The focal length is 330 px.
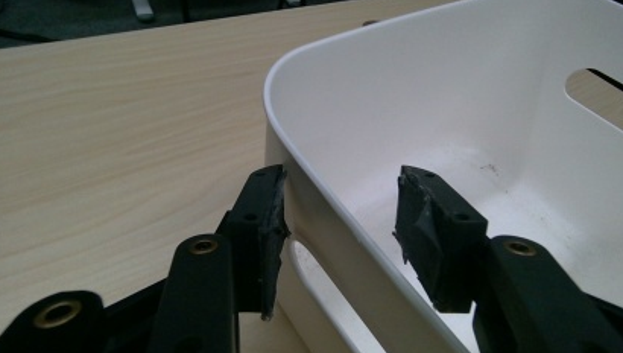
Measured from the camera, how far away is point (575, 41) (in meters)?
0.24

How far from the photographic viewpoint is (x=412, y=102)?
23.2cm

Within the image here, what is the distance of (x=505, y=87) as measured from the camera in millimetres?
271

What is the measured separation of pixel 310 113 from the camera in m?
0.18

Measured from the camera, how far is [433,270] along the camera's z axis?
80 millimetres

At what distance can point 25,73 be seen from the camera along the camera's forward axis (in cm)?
30.2

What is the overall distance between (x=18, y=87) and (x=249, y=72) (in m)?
0.20

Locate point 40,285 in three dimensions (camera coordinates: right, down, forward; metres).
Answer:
(-0.161, 0.064, 0.195)

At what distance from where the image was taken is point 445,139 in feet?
0.96

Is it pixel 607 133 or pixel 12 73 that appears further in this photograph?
pixel 12 73

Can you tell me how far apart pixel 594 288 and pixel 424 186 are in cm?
23.9

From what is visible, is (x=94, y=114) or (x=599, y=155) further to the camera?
(x=94, y=114)

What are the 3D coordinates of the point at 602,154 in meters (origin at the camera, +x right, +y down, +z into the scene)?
(0.223, -0.017, 0.249)

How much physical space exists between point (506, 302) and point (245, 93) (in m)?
0.31

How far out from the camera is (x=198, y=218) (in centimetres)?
23.7

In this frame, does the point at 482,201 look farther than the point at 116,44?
No

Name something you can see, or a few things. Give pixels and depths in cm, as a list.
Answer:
- bin (449,108): 27.0 cm

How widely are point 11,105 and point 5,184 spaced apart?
8.7 centimetres
